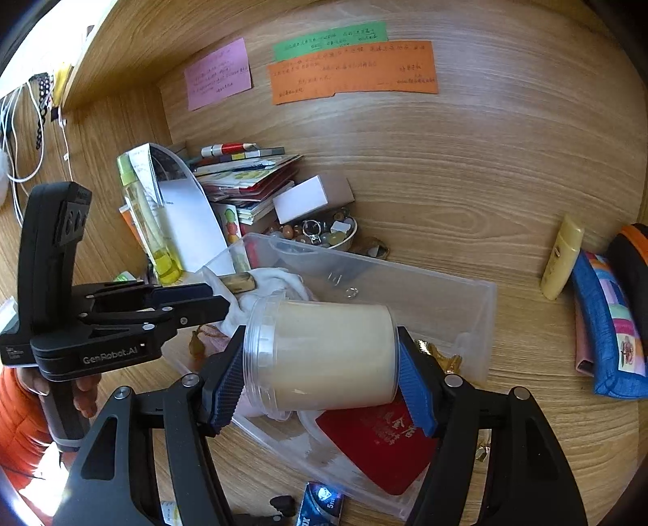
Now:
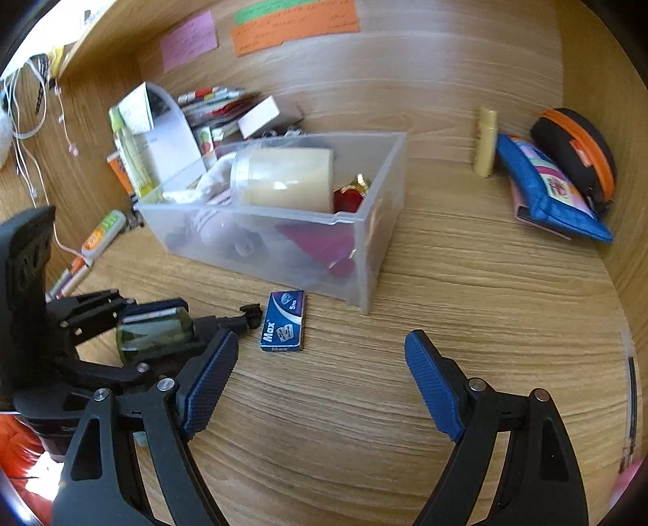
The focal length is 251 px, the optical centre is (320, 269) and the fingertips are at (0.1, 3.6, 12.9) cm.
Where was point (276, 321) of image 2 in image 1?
[312, 517]
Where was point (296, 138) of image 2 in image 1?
[346, 250]
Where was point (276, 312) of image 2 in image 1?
[312, 507]
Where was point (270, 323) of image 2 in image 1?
[305, 519]
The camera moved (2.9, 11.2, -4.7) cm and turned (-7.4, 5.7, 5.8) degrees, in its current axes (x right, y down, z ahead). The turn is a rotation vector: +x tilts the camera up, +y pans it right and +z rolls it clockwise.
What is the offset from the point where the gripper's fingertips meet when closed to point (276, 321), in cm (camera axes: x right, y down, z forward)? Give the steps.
Match in image 1: (312, 517)
Lens distortion: too large to triangulate
Estimated depth ≈ 16.8 cm
Right of the camera = (x − centre x) × depth ÷ focal length = (276 − 320) × 16.8 ÷ 251 = -2.9 cm
Down from the camera = (y − centre y) × depth ÷ focal length = (321 − 269) × 16.8 ÷ 251 = 3.5 cm
From the fingertips = (right, down, depth) − fingertips = (-2.9, 3.5, 16.8) − (0.1, 3.6, 12.9) = (-3.0, -0.1, 3.9) cm
Is that point where the fingertips would close? no
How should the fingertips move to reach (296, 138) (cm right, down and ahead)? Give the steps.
Match in image 1: (346, 250)
Lens distortion: too large to triangulate
Estimated depth ≈ 25.9 cm
Right of the camera ≈ -2.8 cm
Down from the camera ≈ -15.1 cm
From the fingertips = (right, down, depth) − fingertips = (-2.8, -15.1, 25.9) − (0.1, 3.6, 12.9) = (-2.9, -18.7, 13.0) cm
Is that point where the fingertips would close? no
